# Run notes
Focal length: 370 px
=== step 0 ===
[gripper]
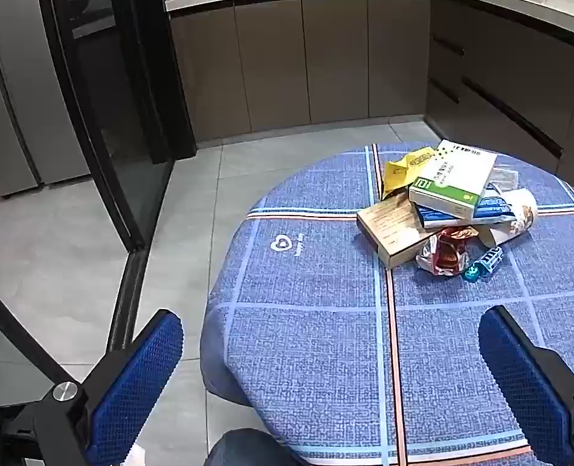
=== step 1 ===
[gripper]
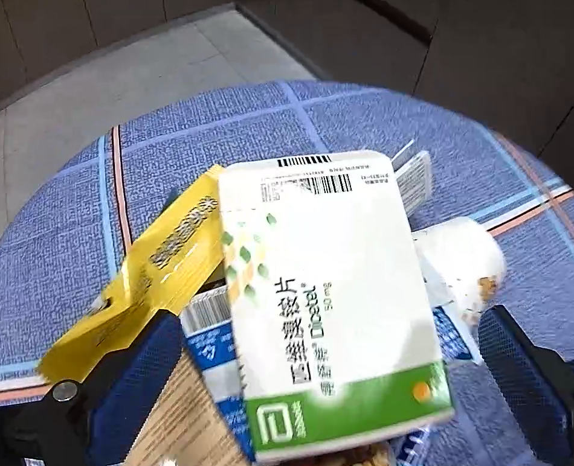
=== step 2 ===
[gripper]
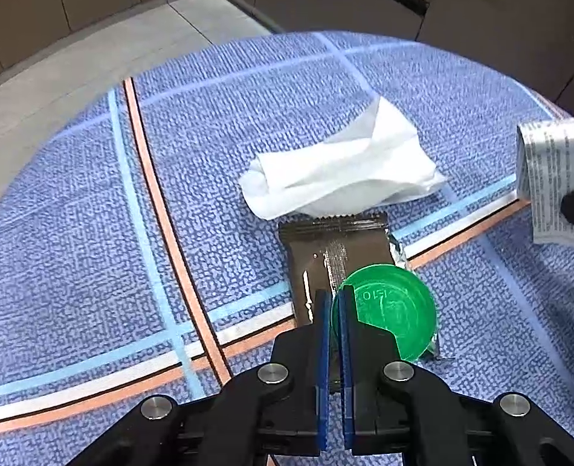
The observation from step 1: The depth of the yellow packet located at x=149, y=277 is 14.1 cm.
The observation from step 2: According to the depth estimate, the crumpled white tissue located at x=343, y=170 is 17.1 cm from the camera.
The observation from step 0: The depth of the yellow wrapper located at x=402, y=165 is 41.1 cm.
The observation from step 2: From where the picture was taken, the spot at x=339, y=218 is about 18.3 cm away.
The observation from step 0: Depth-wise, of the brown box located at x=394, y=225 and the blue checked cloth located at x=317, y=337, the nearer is the blue checked cloth.
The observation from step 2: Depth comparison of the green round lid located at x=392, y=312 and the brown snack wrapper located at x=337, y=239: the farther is the brown snack wrapper.
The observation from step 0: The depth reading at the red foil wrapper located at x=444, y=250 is 36.7 cm.
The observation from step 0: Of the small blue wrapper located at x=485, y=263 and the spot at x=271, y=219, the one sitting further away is the spot at x=271, y=219.
